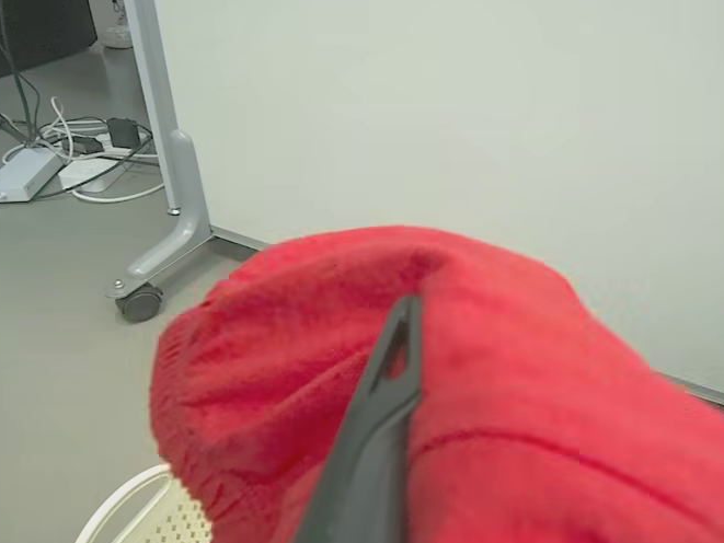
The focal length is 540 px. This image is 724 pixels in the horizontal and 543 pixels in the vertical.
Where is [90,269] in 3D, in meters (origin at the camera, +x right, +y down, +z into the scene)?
(-0.461, -0.002, 0.976)

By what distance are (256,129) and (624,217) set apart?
1.671 ft

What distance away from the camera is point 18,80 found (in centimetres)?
154.8

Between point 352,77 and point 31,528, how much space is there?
624 millimetres

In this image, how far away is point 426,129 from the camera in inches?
25.60

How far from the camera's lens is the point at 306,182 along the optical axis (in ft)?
2.597

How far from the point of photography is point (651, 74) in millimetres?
495

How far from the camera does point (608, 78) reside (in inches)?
20.35

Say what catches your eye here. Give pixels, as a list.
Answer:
- red garment (593,462)

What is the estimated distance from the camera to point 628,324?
0.655m

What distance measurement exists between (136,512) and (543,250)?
20.42 inches

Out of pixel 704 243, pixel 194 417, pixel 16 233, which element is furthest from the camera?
pixel 16 233

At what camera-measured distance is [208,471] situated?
4.88 inches

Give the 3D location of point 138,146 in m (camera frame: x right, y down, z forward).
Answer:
(-0.509, -0.288, 1.305)

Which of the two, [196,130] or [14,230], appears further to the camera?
[14,230]

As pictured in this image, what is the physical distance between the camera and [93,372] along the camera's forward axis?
0.793 m

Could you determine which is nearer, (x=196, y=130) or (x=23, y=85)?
(x=196, y=130)

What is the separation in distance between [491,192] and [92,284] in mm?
682
